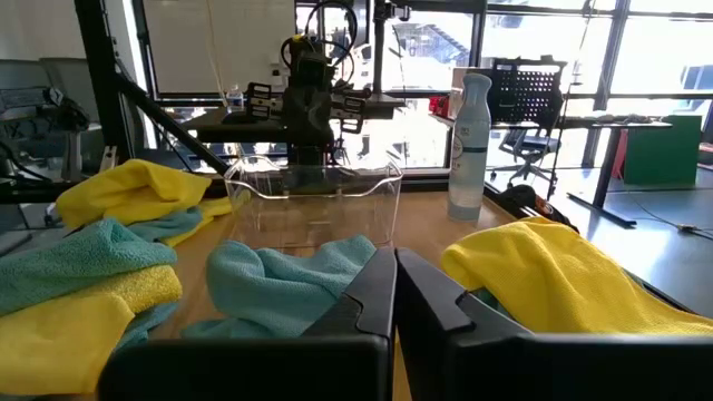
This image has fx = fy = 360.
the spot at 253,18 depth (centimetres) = 295.2
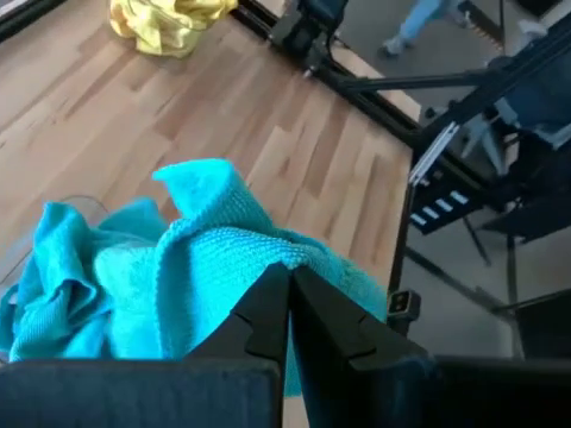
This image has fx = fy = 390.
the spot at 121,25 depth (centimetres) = 61.6
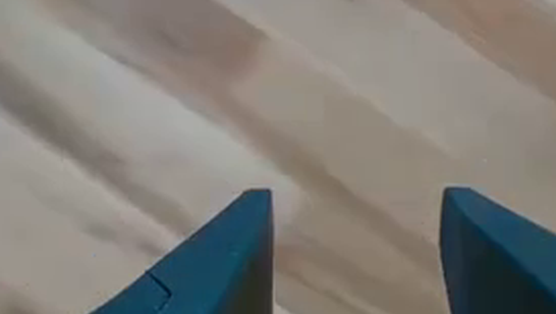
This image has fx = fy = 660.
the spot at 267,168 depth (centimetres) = 27.3
